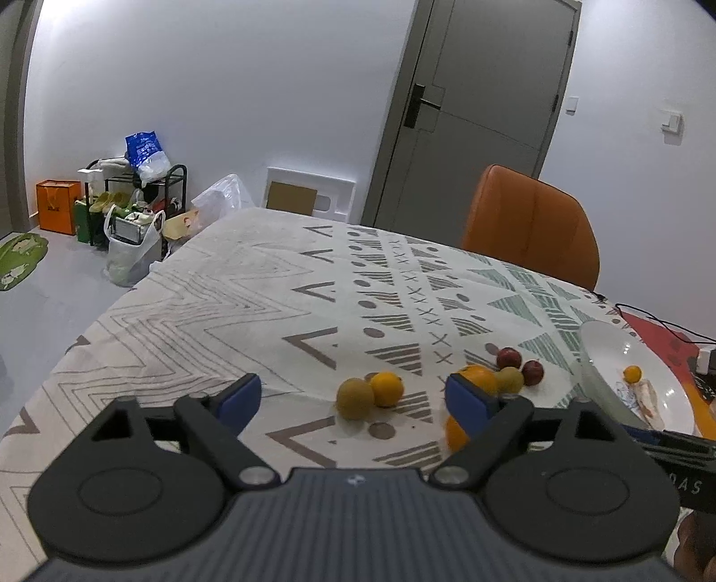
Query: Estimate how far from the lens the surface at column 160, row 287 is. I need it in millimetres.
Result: About 275 millimetres.
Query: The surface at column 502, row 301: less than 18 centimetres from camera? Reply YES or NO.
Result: NO
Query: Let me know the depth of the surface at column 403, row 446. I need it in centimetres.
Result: Somewhere near 20.2 centimetres.
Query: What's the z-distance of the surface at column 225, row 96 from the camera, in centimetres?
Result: 138.3 centimetres or so.
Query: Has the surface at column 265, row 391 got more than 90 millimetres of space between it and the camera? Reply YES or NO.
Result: YES
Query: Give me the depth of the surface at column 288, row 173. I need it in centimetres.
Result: Looks like 157.8 centimetres.
